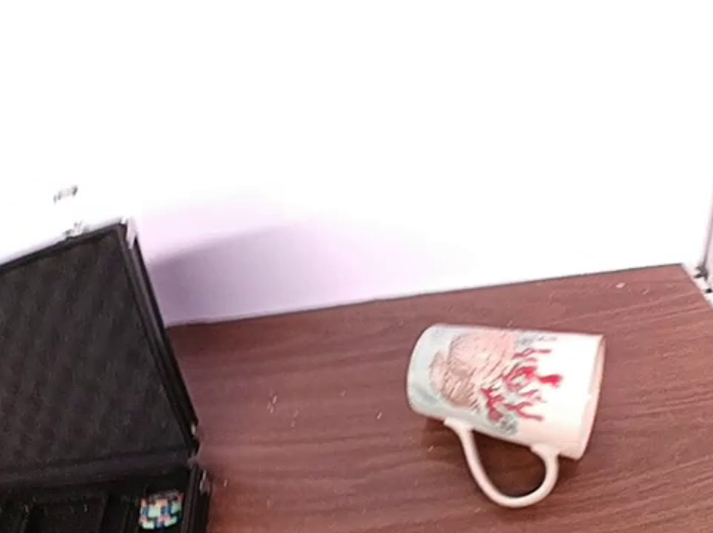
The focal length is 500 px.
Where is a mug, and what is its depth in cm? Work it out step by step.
Location: (519, 387)
Opposite edges: (496, 503), (508, 330)
Span in pixels = √((508 - 496)² + (503 - 330)²) = 173 px
Physical span ≈ 12.9 cm
Distance from the camera = focal length · physical span / span in pixels = 500 · 12.9 / 173 = 37.3 cm
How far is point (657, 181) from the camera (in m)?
0.479
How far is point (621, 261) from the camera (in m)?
0.545
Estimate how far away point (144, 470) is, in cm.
38.8
